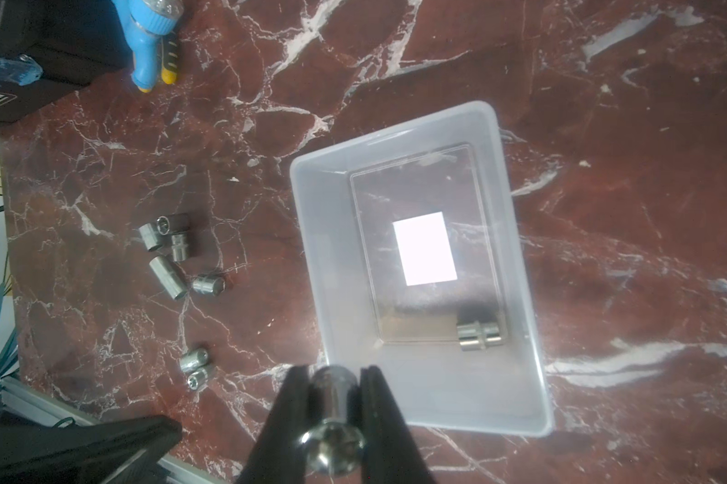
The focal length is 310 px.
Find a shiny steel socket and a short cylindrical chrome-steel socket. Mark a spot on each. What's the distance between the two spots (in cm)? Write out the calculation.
Shiny steel socket: pixel (209, 285), depth ≈ 29.3 cm
Short cylindrical chrome-steel socket: pixel (161, 265), depth ≈ 32.5 cm
Offset in the image plane ≈ 6.5 cm
Depth offset = 32.5 - 29.3 = 3.2 cm
Straight-line distance = √(offset in the image plane² + depth offset²) = √(6.5² + 3.2²) = 7.2 cm
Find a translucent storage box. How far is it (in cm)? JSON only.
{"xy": [404, 203], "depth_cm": 22.7}
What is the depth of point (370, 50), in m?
0.231
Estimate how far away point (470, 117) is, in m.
0.148
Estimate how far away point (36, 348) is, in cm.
47.8
